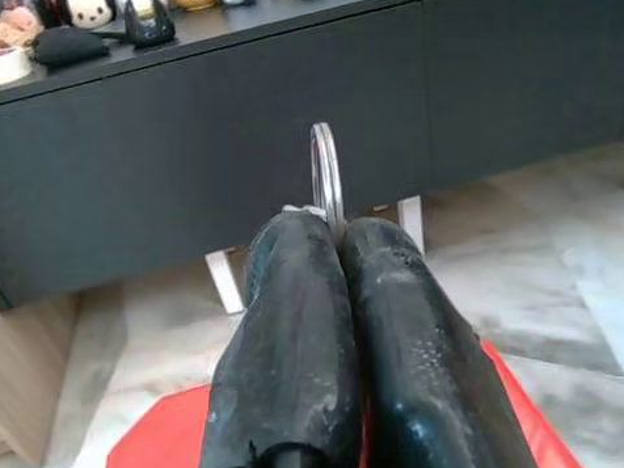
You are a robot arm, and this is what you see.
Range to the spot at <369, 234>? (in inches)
3 in.
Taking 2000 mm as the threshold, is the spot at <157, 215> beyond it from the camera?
No.
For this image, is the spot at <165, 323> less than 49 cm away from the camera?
No.
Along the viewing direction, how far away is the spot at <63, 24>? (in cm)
98 cm.
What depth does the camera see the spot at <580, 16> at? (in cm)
85 cm.
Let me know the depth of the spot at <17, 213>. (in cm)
81 cm.
